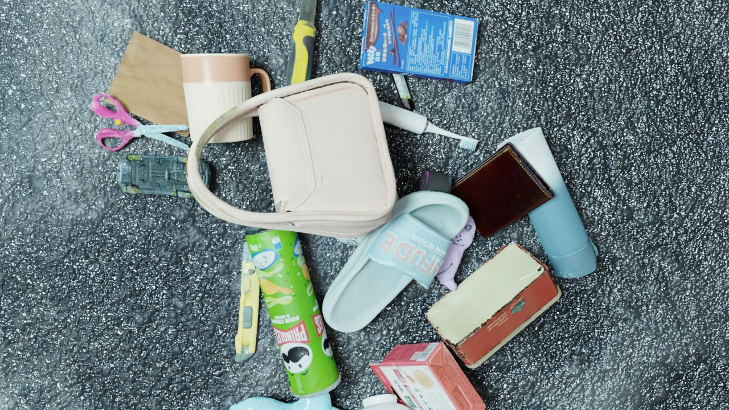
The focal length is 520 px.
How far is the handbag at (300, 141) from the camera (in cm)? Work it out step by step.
Edge pixels: (186, 160), (392, 160)
True span parallel to the image plane ~ 24.2 cm
Span in pixels = 392 - 186 = 206 px
Distance from the camera = focal length * true span / span in pixels = 520 * 24.2 / 206 = 61.1 cm
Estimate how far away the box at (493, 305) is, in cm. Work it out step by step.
Edge pixels: (446, 343), (542, 262)
True span parallel to the image plane ~ 17.3 cm
Span in pixels = sqrt((542 - 446)**2 + (343 - 262)**2) = 126 px
Distance from the camera = focal length * true span / span in pixels = 520 * 17.3 / 126 = 71.4 cm
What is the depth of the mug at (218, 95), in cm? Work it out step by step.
Edge pixels: (183, 89), (270, 89)
True span parallel to the image plane ~ 11.1 cm
Span in pixels = 270 - 183 = 87 px
Distance from the camera = focal length * true span / span in pixels = 520 * 11.1 / 87 = 66.3 cm
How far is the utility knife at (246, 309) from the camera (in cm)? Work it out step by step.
Edge pixels: (247, 245), (237, 362)
True span parallel to the image plane ~ 16.5 cm
Span in pixels = sqrt((247 - 237)**2 + (362 - 245)**2) = 117 px
Distance from the camera = focal length * true span / span in pixels = 520 * 16.5 / 117 = 73.3 cm
